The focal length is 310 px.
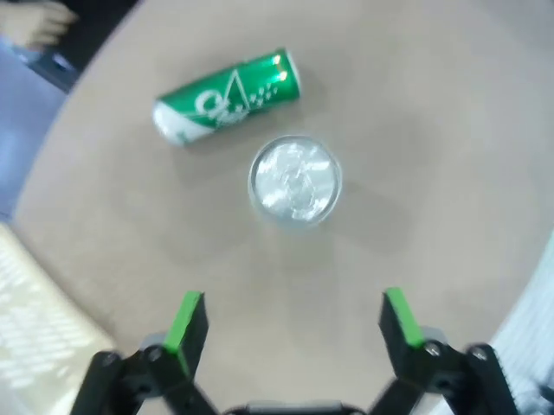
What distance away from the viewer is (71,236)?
1.045ft

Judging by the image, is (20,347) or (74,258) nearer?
(20,347)

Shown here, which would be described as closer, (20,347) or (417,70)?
(20,347)

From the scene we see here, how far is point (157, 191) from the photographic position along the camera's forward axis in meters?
0.310

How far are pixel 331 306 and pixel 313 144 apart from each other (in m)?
0.191

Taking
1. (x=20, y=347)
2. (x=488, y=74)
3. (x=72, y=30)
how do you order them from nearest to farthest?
1. (x=20, y=347)
2. (x=488, y=74)
3. (x=72, y=30)

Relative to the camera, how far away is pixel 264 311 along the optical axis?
1.012 ft

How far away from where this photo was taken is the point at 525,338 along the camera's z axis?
0.973 ft

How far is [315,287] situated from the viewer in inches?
11.99

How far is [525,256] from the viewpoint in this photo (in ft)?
0.955

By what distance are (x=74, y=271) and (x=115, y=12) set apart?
33.2 centimetres

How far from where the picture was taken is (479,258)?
11.56 inches

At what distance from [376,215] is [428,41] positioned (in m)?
0.211

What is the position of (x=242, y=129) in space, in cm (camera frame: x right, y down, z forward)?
(-3.3, -8.3, 30.3)

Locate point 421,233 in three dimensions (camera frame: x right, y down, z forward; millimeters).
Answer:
(148, 21, 296)

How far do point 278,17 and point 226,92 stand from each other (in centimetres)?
12.4

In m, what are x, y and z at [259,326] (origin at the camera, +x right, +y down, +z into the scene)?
(-0.017, 0.117, 0.309)

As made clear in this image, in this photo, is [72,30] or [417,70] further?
[72,30]

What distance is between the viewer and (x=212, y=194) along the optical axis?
12.09 inches

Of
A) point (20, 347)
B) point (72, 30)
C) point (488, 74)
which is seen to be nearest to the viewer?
point (20, 347)

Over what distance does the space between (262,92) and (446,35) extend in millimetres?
237

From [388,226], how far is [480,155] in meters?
0.138

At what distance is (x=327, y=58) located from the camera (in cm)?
29.6
